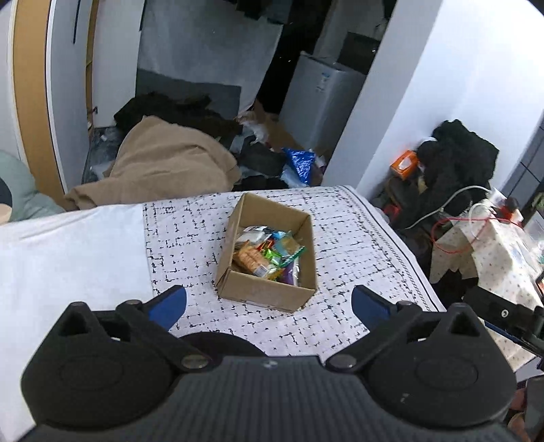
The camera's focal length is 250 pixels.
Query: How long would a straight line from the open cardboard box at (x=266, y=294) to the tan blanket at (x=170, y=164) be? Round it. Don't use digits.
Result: fifty-five centimetres
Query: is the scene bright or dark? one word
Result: Bright
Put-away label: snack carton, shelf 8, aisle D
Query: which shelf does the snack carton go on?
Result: Shelf 8
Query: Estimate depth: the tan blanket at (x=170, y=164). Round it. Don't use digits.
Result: seventy-four centimetres
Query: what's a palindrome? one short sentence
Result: A palindrome is a word or phrase that reads the same forwards and backwards.
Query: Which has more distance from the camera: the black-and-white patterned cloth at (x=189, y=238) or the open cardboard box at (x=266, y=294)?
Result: the black-and-white patterned cloth
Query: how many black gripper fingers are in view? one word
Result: Two
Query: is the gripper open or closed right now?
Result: The gripper is open.
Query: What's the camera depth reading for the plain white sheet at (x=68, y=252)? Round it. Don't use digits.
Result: forty centimetres
